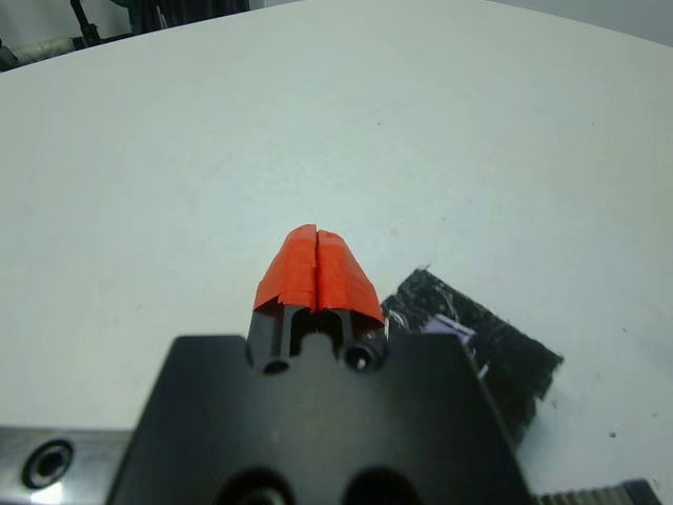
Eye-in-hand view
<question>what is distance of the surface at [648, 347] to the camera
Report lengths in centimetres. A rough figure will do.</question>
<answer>approx. 11 centimetres</answer>
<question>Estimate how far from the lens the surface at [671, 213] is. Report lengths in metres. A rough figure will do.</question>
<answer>approx. 0.16 metres</answer>
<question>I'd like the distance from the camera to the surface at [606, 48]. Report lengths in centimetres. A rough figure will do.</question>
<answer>approx. 33 centimetres</answer>
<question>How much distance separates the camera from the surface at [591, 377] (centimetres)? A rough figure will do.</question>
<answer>approx. 11 centimetres</answer>
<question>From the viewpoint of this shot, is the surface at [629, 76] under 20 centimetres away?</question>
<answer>nope</answer>
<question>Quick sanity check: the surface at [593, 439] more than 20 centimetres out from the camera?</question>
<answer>nope</answer>
